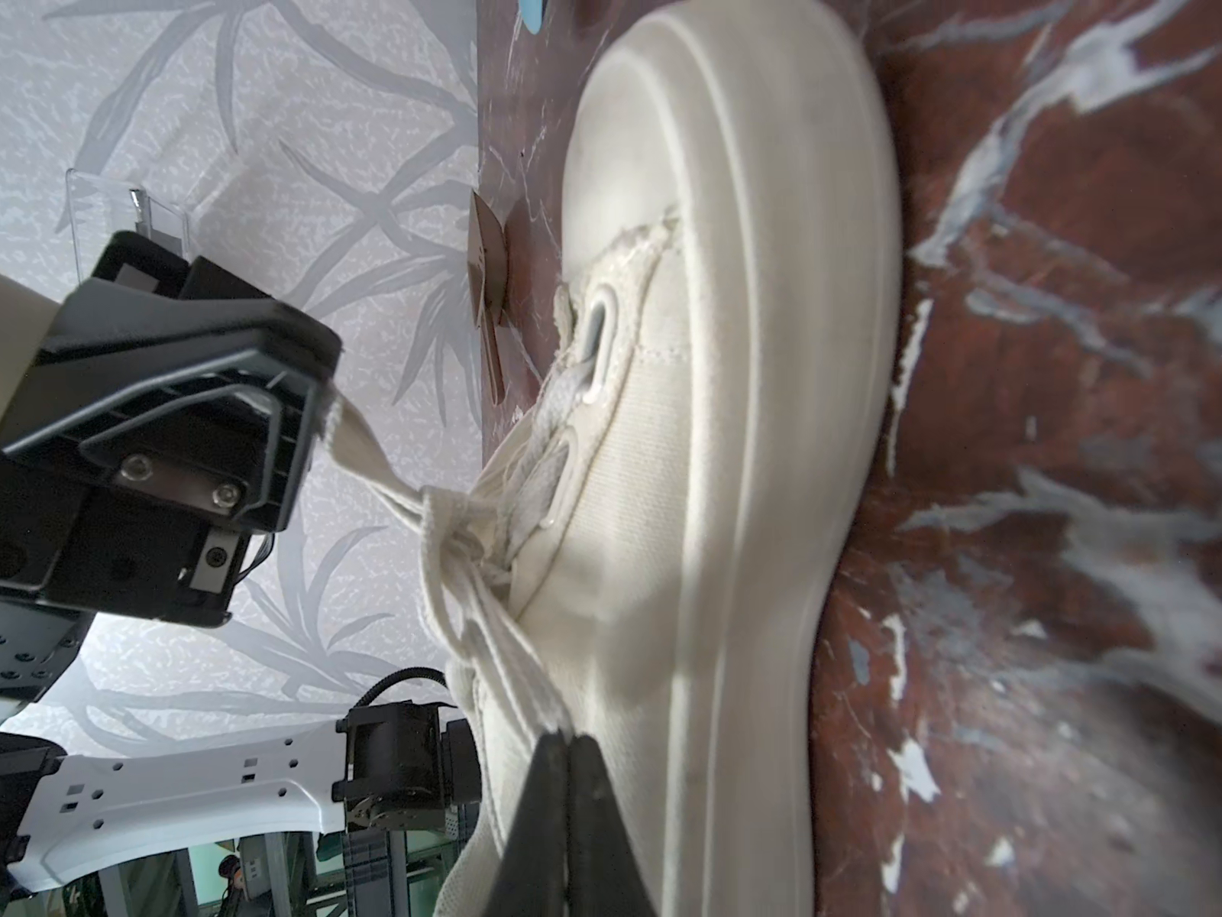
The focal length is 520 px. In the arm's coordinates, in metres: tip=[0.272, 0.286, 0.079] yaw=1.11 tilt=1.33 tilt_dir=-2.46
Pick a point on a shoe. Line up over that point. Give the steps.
Shoe: pixel (627, 568)
Where the gripper would land: (863, 701)
Gap right in the picture ~ -0.009 m
Gap up in the picture ~ 0.029 m
Picture right, in the arm's axes = (cos(yaw), sin(yaw)) = (cos(1.11), sin(1.11)) = (0.445, 0.896)
Picture up, in the arm's axes = (-sin(yaw), cos(yaw)) = (-0.896, 0.445)
Move = gap right * picture right + gap up * picture up = -0.009 * (0.445, 0.896) + 0.029 * (-0.896, 0.445) = (-0.030, 0.005) m
New position = tip + move = (0.272, 0.286) + (-0.030, 0.005) = (0.242, 0.291) m
Distance to move = sqrt((-0.030)**2 + 0.005**2) = 0.030 m
Lined up to begin with (within 0.02 m)? 0.030 >= 0.02, so no
